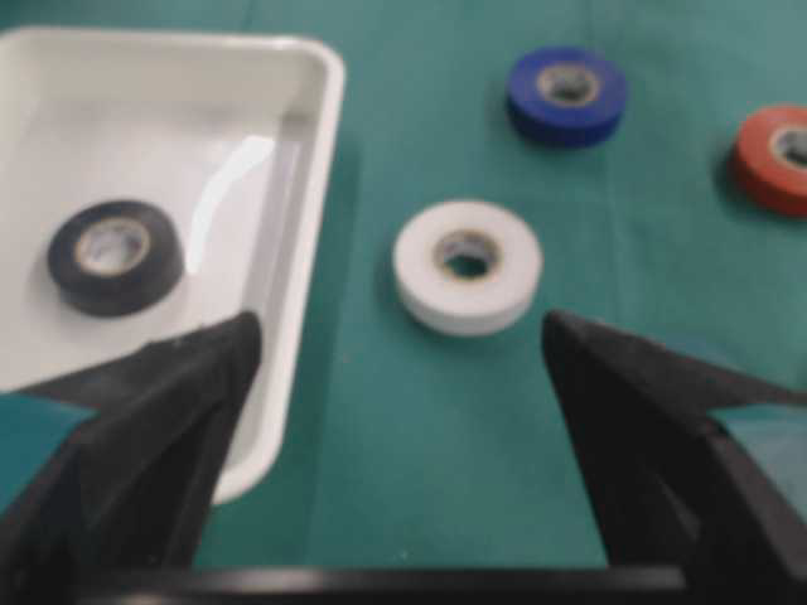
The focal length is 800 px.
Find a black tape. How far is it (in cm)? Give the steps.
Location: (116, 255)
Endpoints: (59, 286), (173, 229)
Size in pixels = √((173 − 59)² + (286 − 229)²) = 127 px
Actual size ≈ 6.3 cm
Depth = focal length × actual size / size in pixels = 800 × 6.3 / 127 = 39.7 cm
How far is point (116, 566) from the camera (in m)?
0.12
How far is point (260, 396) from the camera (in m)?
0.36
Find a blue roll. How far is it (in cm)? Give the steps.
Location: (568, 93)
Endpoints: (508, 86), (624, 106)
Size in pixels = √((624 − 508)² + (106 − 86)²) = 118 px
Actual size ≈ 7.1 cm
Depth = focal length × actual size / size in pixels = 800 × 7.1 / 118 = 48.1 cm
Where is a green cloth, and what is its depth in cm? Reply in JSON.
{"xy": [772, 431], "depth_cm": 9.5}
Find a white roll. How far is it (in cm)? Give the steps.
Location: (481, 301)
Endpoints: (394, 268), (541, 268)
Size in pixels = 541 − 394 = 147 px
Actual size ≈ 7.6 cm
Depth = focal length × actual size / size in pixels = 800 × 7.6 / 147 = 41.4 cm
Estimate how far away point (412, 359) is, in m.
0.40
